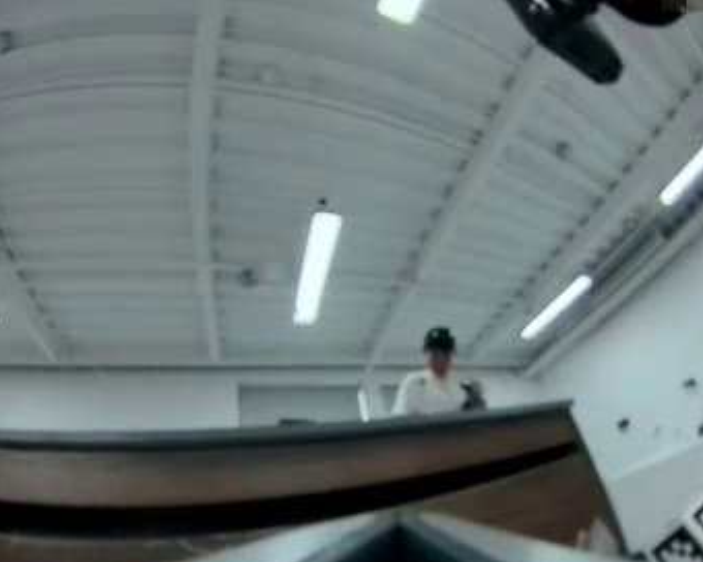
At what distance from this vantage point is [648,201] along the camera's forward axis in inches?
105.51

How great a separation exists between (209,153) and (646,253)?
4528 mm

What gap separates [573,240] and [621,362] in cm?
206.9

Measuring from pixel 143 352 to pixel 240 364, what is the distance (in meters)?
1.136

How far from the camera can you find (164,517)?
203 millimetres

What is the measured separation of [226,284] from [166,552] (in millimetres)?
2911

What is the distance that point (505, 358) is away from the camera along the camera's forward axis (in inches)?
179.39

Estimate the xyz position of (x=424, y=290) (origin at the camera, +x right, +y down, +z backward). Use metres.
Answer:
(0.799, 0.086, -3.365)

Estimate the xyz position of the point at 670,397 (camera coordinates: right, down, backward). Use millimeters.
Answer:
(4041, 1222, -2532)

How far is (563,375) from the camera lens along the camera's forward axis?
4188mm

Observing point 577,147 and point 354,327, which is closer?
point 577,147

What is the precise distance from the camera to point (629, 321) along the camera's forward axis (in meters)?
3.334

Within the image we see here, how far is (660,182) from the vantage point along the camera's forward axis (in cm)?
249.7

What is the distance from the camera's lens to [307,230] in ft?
8.660

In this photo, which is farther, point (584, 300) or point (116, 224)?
point (584, 300)

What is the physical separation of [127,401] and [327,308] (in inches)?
96.05

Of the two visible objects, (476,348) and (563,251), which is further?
(476,348)

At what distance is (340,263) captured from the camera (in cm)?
295.4

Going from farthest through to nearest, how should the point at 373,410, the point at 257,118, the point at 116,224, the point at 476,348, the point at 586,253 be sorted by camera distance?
the point at 476,348 → the point at 373,410 → the point at 586,253 → the point at 116,224 → the point at 257,118

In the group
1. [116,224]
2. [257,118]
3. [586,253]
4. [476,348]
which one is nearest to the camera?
[257,118]

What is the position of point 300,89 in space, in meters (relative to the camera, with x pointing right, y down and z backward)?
(-0.326, -1.195, -1.893)

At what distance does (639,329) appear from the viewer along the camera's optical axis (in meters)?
3.157

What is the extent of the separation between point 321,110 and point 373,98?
13.15 inches
